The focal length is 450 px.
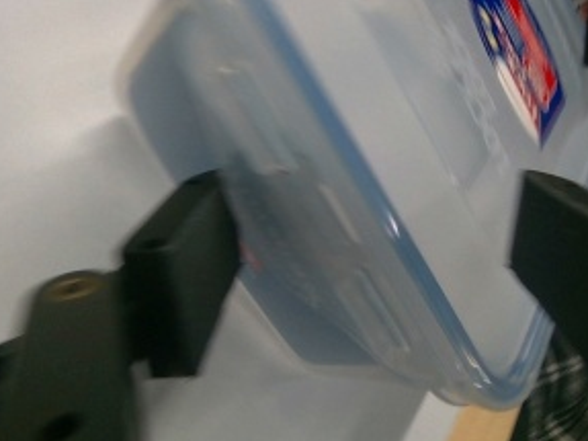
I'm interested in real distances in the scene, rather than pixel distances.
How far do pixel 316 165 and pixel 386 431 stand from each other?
11.2cm

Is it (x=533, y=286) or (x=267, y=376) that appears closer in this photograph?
(x=533, y=286)

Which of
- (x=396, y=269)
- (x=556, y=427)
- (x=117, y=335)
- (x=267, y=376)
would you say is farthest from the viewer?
(x=556, y=427)

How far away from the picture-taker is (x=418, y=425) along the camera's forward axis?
0.162 meters

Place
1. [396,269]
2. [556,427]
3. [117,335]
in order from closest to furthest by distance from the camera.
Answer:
[117,335] < [396,269] < [556,427]

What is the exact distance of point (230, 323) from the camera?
0.458 feet

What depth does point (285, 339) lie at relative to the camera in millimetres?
146

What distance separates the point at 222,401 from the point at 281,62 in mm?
96

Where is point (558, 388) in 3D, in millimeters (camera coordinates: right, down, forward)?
(162, 104, 257)

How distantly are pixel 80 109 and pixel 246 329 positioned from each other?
83 mm

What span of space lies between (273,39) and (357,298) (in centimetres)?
5.6

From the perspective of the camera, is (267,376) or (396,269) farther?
(267,376)

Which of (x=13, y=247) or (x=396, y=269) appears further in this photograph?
(x=13, y=247)

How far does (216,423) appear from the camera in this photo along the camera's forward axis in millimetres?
127

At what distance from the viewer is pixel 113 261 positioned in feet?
0.423

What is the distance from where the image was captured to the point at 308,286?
0.110 metres

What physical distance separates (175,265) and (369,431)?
109 mm

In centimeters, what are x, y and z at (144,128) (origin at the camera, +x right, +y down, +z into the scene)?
(-4.2, -2.6, 13.2)

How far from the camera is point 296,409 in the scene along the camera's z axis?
0.140 meters

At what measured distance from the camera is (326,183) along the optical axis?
0.283 ft

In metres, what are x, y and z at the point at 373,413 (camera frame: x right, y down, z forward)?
(0.028, 0.067, 0.154)

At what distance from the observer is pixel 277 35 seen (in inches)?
3.11
